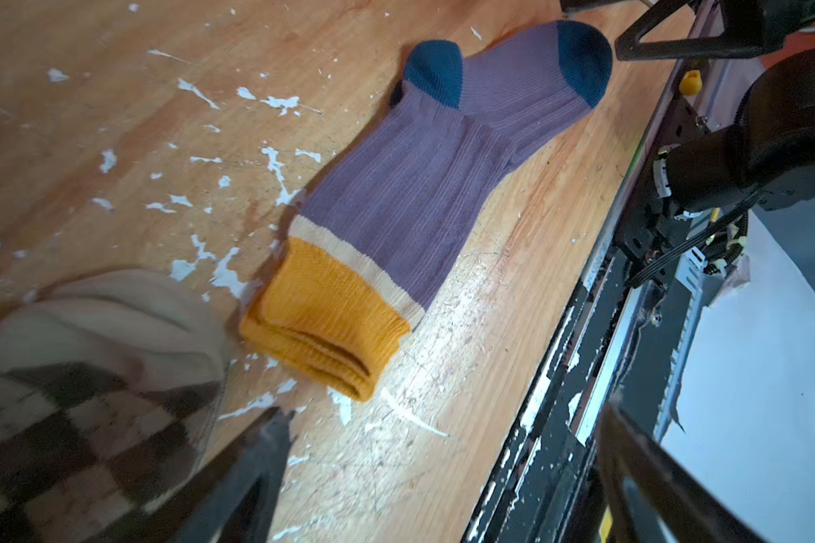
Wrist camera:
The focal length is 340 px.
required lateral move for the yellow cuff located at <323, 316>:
left
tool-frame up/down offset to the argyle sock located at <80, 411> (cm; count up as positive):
-3.7
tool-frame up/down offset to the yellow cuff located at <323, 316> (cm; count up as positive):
-3.0
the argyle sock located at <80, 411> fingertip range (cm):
15.5
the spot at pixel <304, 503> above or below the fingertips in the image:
below
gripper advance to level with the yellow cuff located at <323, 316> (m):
0.080
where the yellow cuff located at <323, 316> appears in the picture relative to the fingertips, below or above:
above
